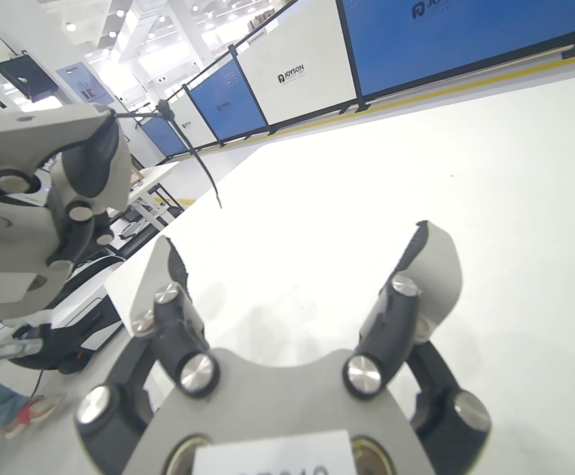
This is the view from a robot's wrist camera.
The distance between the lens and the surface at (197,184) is 289 cm.
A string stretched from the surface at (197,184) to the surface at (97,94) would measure 342 cm.
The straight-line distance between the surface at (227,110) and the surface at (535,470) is 397 cm.
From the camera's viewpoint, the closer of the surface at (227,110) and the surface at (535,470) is the surface at (535,470).
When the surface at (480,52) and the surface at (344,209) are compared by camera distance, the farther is the surface at (480,52).
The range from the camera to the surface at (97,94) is 404 cm.
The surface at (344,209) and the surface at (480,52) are 232 cm apart.
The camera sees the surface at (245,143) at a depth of 328 cm.
